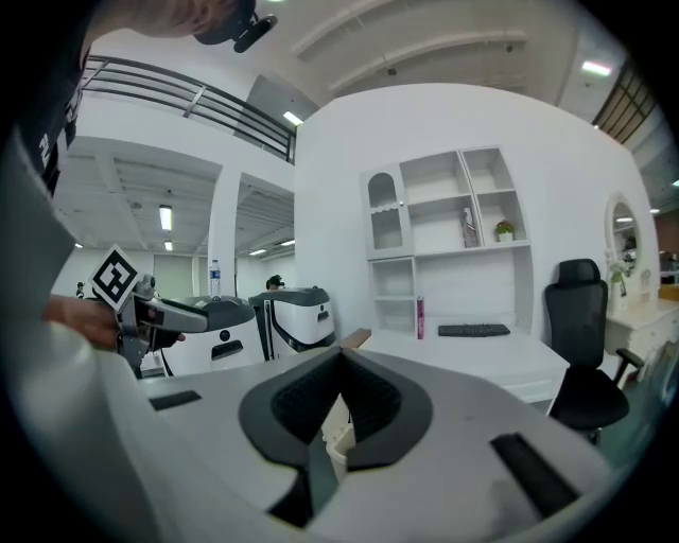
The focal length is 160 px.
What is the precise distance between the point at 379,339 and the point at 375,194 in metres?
1.024

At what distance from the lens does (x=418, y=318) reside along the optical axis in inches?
35.03

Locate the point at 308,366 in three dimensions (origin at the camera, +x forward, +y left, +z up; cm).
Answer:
(8.1, 1.7, -5.6)

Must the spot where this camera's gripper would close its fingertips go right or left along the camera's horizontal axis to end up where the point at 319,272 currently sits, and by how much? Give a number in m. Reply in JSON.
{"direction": "left", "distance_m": 0.209}

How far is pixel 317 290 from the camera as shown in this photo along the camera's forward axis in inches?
54.29

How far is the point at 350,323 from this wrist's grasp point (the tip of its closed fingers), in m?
1.528

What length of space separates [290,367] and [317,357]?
20mm

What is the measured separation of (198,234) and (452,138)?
568.3 cm

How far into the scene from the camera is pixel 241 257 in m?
6.190

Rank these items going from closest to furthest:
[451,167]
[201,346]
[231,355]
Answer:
1. [201,346]
2. [231,355]
3. [451,167]

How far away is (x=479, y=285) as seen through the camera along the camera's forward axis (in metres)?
0.918

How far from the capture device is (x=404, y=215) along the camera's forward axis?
942 millimetres

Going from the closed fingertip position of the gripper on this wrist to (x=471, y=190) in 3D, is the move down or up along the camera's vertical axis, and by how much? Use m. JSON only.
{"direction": "up", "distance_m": 0.514}

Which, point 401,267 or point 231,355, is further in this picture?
point 401,267

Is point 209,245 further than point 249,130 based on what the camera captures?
No

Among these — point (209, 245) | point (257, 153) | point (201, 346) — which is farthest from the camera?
point (257, 153)

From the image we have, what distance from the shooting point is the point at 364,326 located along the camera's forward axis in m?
1.446

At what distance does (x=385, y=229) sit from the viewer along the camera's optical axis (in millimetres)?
1039

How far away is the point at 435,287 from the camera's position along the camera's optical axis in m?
1.098

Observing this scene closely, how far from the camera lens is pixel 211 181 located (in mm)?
1855

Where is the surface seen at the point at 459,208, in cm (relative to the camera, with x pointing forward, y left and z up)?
(92.9, -85.1, 41.2)

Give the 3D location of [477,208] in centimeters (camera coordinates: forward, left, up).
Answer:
(72.9, -81.5, 34.3)

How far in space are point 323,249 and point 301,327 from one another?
0.899 meters

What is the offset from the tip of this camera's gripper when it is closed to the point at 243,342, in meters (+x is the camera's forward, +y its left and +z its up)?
(0.640, 0.511, -0.356)

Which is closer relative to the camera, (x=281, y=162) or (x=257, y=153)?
(x=257, y=153)

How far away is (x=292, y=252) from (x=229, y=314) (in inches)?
185.52

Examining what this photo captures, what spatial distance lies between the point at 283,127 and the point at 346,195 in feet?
7.211
